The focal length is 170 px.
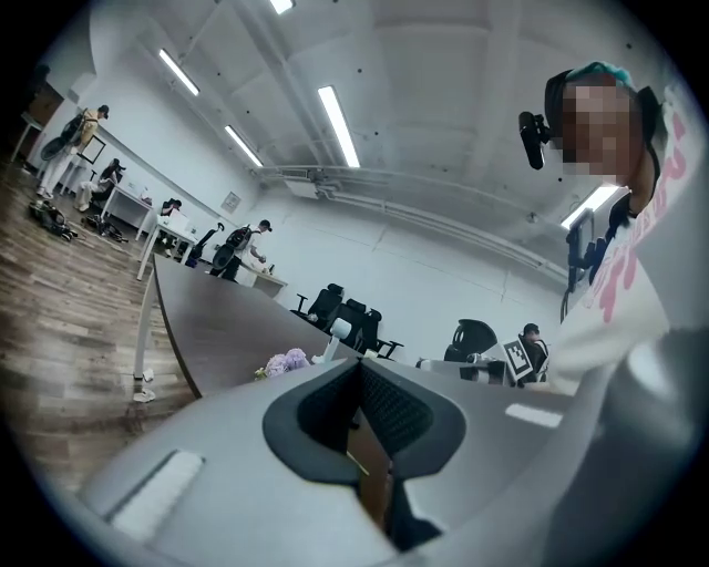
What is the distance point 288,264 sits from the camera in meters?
3.674

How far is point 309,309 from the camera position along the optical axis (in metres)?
2.982

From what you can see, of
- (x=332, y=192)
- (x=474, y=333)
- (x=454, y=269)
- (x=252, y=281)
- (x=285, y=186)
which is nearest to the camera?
(x=474, y=333)

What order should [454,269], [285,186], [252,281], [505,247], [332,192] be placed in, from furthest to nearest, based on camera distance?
1. [285,186]
2. [252,281]
3. [332,192]
4. [454,269]
5. [505,247]

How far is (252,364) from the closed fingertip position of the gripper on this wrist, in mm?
402

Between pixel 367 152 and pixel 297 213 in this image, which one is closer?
pixel 367 152

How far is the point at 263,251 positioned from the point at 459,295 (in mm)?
4563

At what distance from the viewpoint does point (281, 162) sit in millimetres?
3794

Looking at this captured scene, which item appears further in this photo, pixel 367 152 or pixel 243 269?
pixel 243 269

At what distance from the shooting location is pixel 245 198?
449.0cm

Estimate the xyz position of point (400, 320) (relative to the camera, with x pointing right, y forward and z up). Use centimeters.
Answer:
(73.5, 276.0, -73.3)

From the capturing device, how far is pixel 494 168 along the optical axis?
197.4cm

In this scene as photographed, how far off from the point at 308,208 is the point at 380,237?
2147mm

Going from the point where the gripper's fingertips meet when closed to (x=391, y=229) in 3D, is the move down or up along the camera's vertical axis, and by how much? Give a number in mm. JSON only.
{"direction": "up", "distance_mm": 1046}

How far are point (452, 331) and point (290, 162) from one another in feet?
17.449

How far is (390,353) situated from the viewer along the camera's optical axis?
243.5cm

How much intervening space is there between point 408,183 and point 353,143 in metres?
1.547

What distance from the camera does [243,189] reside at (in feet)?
14.049

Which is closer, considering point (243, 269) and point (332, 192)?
point (332, 192)

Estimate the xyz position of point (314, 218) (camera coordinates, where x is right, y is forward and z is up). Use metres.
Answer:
(-1.073, 3.913, 1.465)

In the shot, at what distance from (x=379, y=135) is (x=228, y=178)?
4.364 meters

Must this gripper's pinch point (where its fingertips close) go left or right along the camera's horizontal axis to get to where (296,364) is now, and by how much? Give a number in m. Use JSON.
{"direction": "left", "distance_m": 0.138}

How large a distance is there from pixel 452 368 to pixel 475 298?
3.038 m

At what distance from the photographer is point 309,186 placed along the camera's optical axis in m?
3.487

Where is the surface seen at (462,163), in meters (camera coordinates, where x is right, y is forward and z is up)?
(1.780, 2.225, 1.951)

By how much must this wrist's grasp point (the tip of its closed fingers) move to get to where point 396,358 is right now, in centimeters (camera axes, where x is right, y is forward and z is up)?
(63.6, 248.8, -129.6)

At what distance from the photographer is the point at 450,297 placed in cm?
265.9
